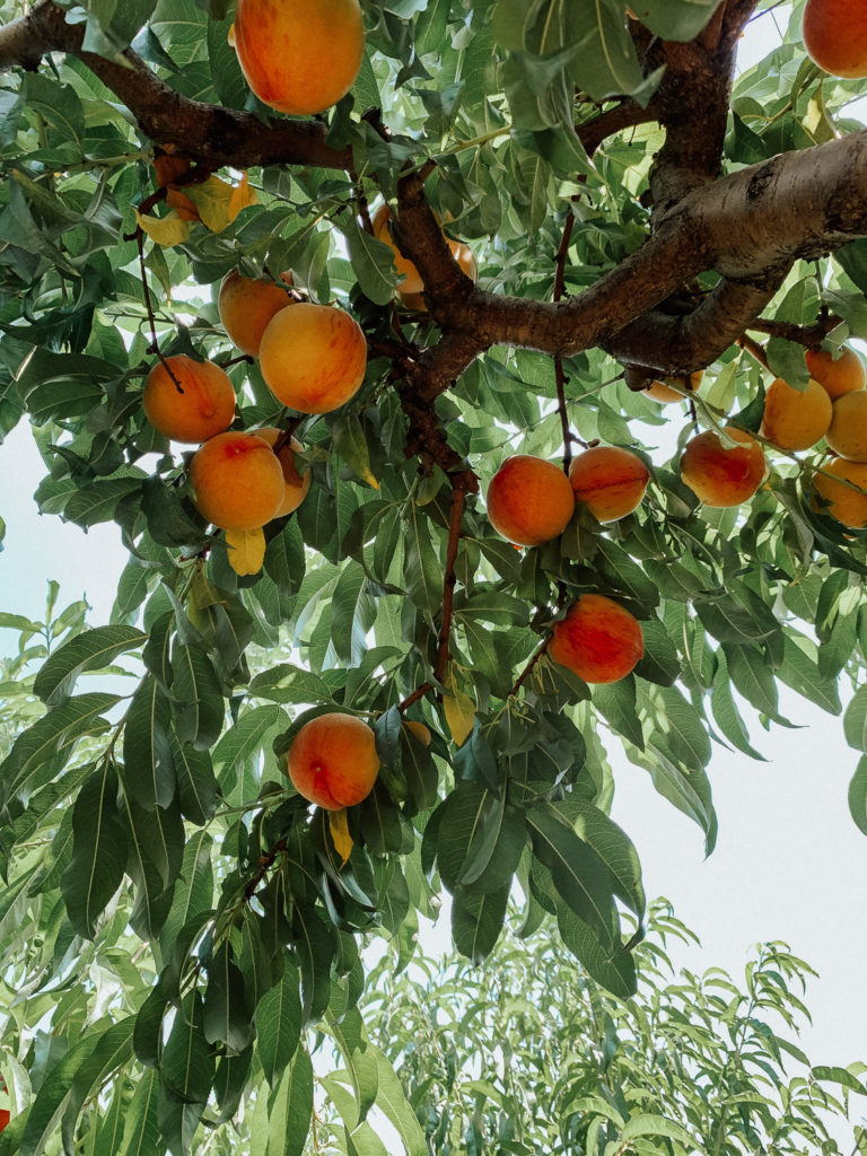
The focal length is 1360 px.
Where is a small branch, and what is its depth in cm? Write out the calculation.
Pixel: (449, 560)
Edges: (438, 680), (464, 470)
Span in pixels = sqrt((464 - 438)^2 + (680 - 470)^2) = 212 px
Actual span ≈ 15.4 cm
Distance = focal length * actual span / span in pixels = 1360 * 15.4 / 212 = 98.8 cm
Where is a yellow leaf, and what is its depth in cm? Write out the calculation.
Pixel: (458, 710)
Edges: (449, 671), (464, 742)
Span in pixels = sqrt((464 - 449)^2 + (742 - 671)^2) = 73 px
Actual span ≈ 5.3 cm
Distance = focal length * actual span / span in pixels = 1360 * 5.3 / 73 = 98.7 cm
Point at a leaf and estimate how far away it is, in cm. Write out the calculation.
Pixel: (95, 850)
Edges: (86, 937), (106, 760)
Span in pixels = sqrt((106 - 86)^2 + (937 - 760)^2) = 178 px
Actual span ≈ 12.7 cm
Distance = focal length * actual span / span in pixels = 1360 * 12.7 / 178 = 97.0 cm
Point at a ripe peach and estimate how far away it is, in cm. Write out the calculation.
Pixel: (312, 357)
Edges: (292, 305), (333, 408)
Span in pixels = sqrt((333 - 292)^2 + (408 - 305)^2) = 111 px
Actual span ≈ 7.2 cm
Distance = focal length * actual span / span in pixels = 1360 * 7.2 / 111 = 88.2 cm
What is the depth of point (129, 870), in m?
0.983
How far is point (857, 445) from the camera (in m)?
1.038
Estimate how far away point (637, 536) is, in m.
1.046
